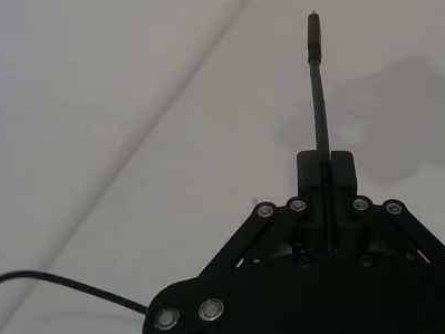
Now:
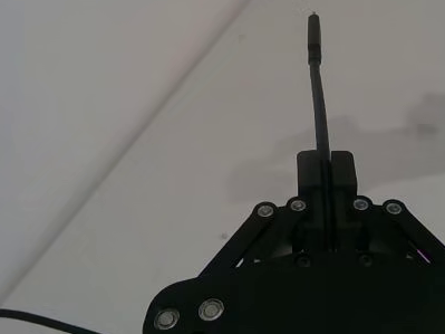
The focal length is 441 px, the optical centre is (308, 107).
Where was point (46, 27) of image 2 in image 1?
out of view
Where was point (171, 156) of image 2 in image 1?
[212, 111]
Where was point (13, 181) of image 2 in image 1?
[61, 137]
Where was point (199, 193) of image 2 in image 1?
[235, 154]
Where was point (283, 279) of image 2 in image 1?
on the gripper
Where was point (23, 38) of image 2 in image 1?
out of view
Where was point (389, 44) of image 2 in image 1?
out of view
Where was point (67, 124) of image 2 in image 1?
[109, 78]
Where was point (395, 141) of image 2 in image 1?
out of view
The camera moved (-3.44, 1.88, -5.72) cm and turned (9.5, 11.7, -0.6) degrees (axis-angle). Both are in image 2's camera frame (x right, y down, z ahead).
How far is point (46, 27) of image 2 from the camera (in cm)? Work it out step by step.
Same point in image 1: out of view, so can't triangulate
Depth: about 39.1 cm
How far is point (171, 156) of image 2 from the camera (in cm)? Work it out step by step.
Same point in image 1: (212, 111)
Lens distortion: small
With the camera's turn undone = (212, 111) rotated by (-9.5, -11.7, 0.6) degrees = (109, 186)
Parallax in x = 109 - 171 = -62 px
Pixels from centre = 109 - 308 = -199 px
Depth = (focal length * move right - pixels from centre * move ahead) / parallax = (441 * (-3.44) - (-199) * (-5.72)) / (-62) = (-1517.04 - 1138.28) / (-62) = -2655.32 / (-62) = 42.8 cm
